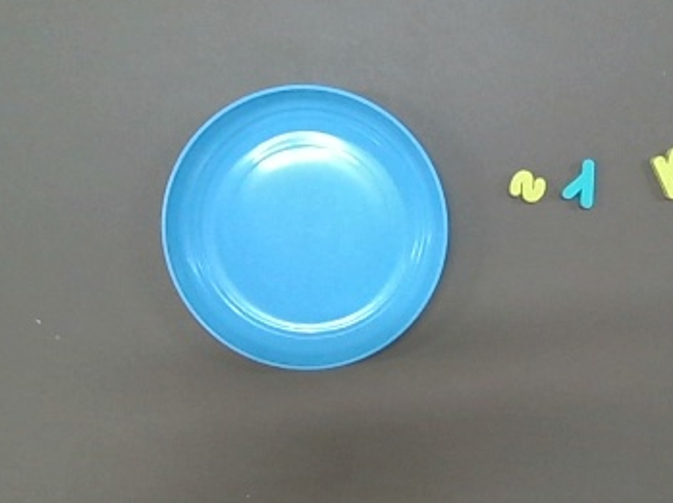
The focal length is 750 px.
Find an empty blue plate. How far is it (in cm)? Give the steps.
Pixel: (307, 228)
Endpoints: (162, 227), (448, 227)
Size in the image = 448 − 162 = 286 px
True size ≈ 19.7 cm
Distance from the camera = focal length × true size ÷ size in the image = 750 × 19.7 ÷ 286 = 51.7 cm
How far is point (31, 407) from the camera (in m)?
0.555
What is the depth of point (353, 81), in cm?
52.8
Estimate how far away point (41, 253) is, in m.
0.541
